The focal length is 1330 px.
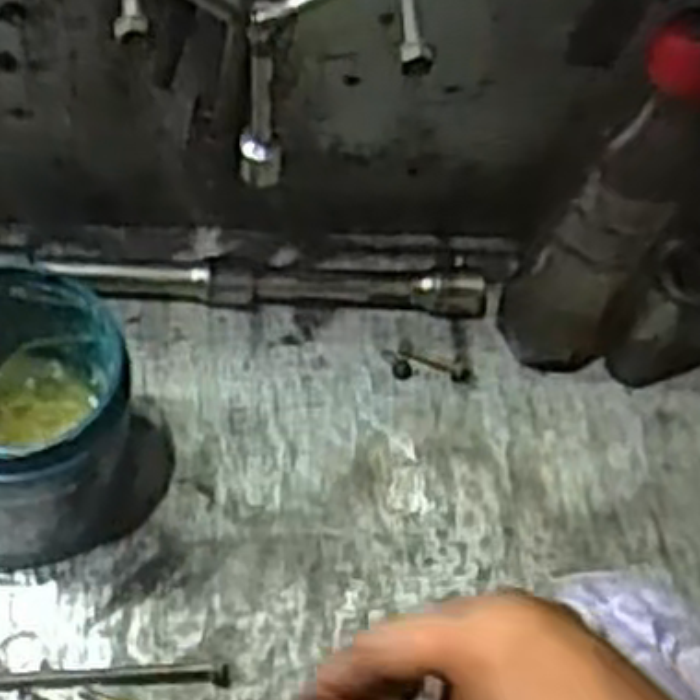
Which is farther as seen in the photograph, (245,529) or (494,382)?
(494,382)

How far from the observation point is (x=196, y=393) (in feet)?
2.023

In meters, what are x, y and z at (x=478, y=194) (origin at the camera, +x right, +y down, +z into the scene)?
(0.059, -0.073, 0.656)

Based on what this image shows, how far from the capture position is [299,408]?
62.5cm

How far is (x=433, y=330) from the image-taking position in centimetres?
66.1

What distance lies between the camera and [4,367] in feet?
1.897

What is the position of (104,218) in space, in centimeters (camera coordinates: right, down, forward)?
(-11.9, -6.4, 64.0)

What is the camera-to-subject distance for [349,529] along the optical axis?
59.5 centimetres

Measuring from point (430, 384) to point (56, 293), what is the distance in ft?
0.665

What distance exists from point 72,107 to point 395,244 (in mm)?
193

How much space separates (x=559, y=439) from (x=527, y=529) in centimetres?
5.2

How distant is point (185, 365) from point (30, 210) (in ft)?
0.359

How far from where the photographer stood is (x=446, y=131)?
62.3 centimetres

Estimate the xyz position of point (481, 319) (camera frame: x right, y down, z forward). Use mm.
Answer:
(63, -14, 670)

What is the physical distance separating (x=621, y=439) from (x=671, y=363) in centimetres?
4.4

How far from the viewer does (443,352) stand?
65.3 centimetres

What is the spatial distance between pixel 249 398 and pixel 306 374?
0.032 meters

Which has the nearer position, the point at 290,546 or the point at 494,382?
the point at 290,546

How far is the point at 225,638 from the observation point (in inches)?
21.82

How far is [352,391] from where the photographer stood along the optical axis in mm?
636
